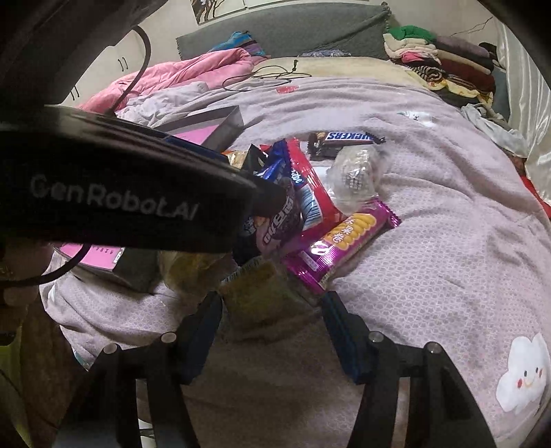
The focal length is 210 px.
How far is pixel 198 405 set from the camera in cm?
9.9

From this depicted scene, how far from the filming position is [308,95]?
328 mm

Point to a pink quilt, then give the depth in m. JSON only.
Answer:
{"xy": [193, 72], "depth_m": 0.675}

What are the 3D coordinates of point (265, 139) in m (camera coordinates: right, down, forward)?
(-0.010, -0.127, 0.243)

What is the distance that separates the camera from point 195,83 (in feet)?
1.788

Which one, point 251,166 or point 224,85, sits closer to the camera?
point 251,166

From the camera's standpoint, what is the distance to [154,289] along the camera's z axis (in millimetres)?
153

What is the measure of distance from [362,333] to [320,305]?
0.041m

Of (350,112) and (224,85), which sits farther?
(224,85)

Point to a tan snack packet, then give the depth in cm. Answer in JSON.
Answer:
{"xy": [255, 296], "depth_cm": 11.2}

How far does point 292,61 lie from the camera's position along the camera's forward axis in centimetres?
99.1

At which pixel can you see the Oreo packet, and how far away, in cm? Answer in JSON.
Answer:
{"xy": [279, 220], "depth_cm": 12.5}

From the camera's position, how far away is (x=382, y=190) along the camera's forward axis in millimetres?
165

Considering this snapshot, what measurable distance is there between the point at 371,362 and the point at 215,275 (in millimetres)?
113

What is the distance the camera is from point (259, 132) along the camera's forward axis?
26.7cm

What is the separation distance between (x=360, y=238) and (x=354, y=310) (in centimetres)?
4.5

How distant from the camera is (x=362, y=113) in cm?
25.5

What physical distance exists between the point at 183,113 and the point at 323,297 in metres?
0.506

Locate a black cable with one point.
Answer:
(268, 75)

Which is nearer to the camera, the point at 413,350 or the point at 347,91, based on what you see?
the point at 413,350

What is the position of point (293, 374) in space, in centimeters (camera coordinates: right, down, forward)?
(1.1, 7.2, 9.7)
